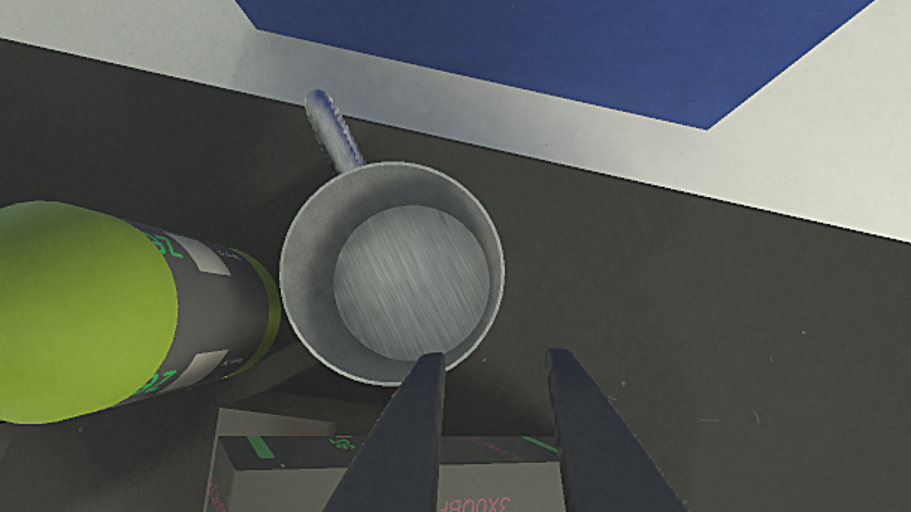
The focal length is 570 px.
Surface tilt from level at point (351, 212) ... 87 degrees
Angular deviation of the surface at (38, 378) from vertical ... 29 degrees
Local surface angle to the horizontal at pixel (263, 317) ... 90 degrees
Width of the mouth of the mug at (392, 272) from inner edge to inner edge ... 0.072 metres
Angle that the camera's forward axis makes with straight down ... 6 degrees
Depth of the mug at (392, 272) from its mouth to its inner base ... 0.061 metres
